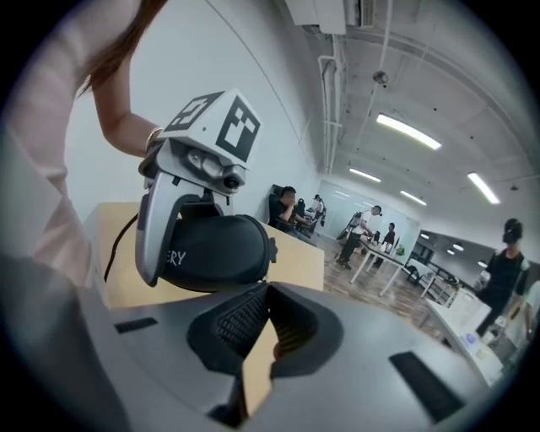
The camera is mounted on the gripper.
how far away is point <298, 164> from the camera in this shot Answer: 267.0 centimeters or so.
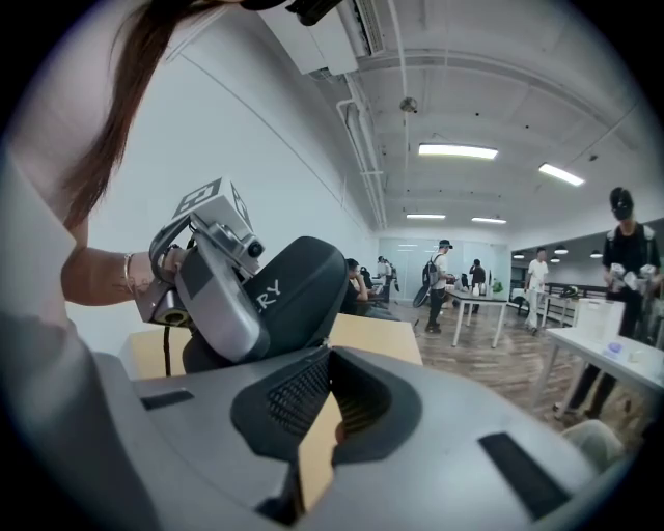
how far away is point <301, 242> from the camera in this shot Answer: 12.9 centimeters or so.
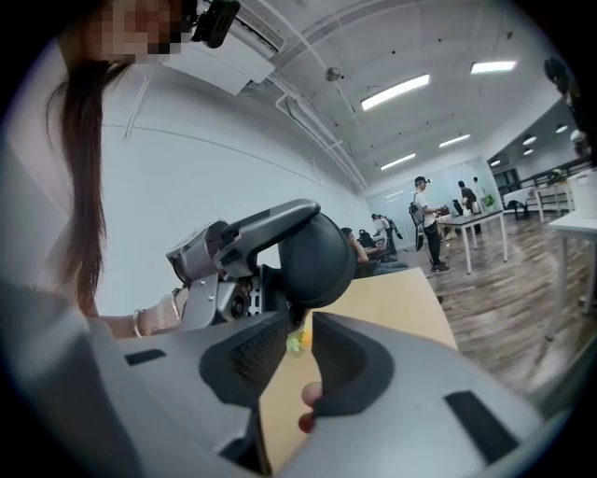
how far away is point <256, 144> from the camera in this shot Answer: 143.1 centimeters or so.
